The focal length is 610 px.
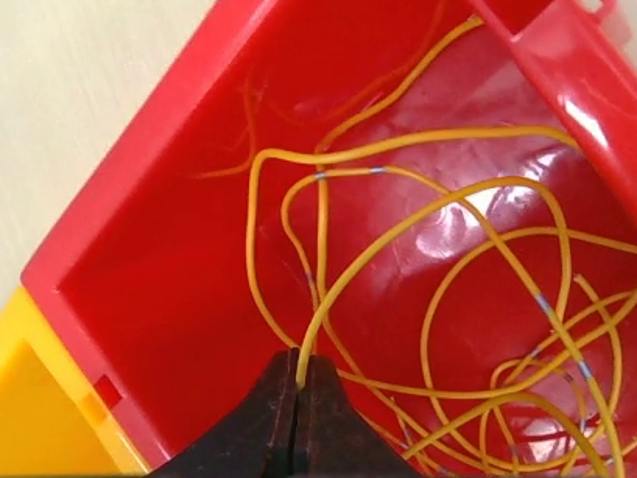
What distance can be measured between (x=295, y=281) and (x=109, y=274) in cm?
6.3

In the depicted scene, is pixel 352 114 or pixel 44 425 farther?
pixel 44 425

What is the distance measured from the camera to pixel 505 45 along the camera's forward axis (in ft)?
0.269

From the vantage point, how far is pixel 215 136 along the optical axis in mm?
121

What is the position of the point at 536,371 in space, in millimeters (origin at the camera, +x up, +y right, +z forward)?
(-36, 59, 160)

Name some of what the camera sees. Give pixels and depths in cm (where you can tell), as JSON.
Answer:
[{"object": "yellow bin", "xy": [13, 428], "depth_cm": 19.1}, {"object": "yellow wire", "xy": [312, 326]}]

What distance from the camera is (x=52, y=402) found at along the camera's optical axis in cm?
18.7

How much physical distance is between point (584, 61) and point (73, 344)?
0.115 m

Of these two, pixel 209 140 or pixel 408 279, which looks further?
pixel 408 279

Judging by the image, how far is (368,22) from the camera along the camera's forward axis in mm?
122

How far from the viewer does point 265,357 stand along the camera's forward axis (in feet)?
0.546

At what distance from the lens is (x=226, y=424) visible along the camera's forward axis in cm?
9.4

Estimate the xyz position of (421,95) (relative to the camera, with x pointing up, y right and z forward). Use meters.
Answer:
(0.037, 0.027, 0.162)

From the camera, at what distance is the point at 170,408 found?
0.136m

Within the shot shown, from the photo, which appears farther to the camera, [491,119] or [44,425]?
[44,425]

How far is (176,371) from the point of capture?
14.2cm

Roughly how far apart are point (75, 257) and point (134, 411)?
1.41 inches

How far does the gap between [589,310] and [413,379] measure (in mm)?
54
